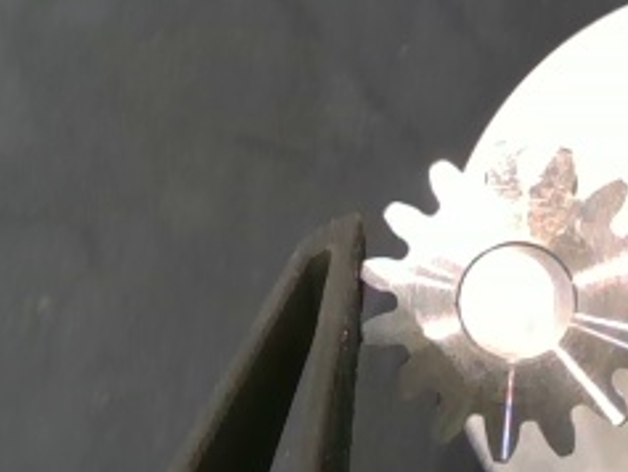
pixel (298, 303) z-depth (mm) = 103
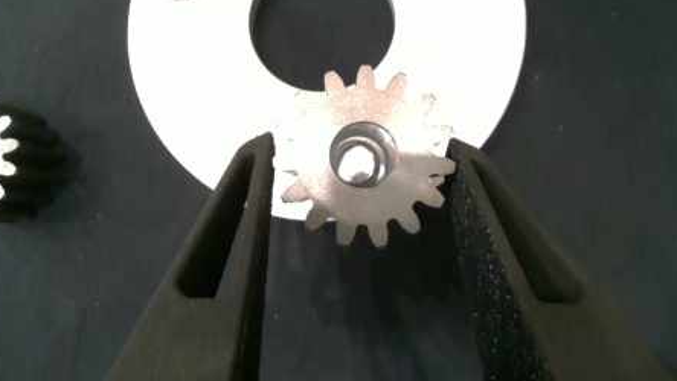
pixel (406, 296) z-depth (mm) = 172
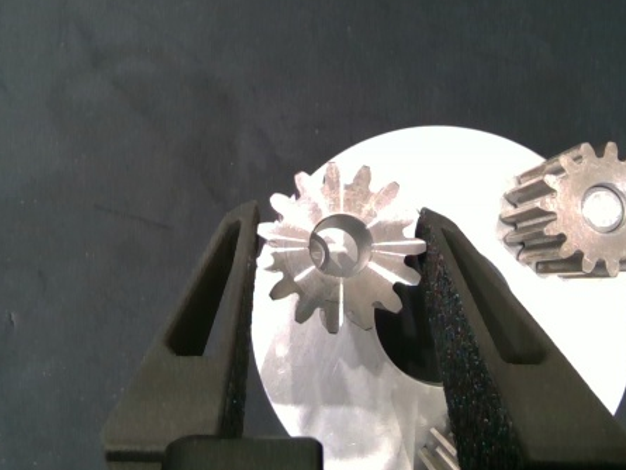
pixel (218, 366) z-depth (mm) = 73
